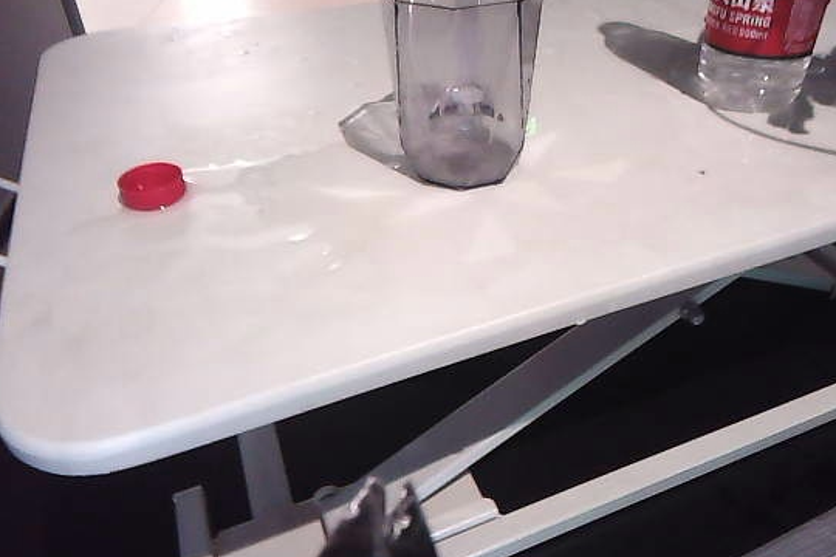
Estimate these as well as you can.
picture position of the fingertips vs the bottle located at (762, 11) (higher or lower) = lower
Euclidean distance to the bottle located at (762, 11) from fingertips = 40.6 centimeters
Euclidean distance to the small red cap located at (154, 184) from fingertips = 33.0 centimeters
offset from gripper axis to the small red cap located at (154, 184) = 15.7 centimeters left and 8.4 centimeters down
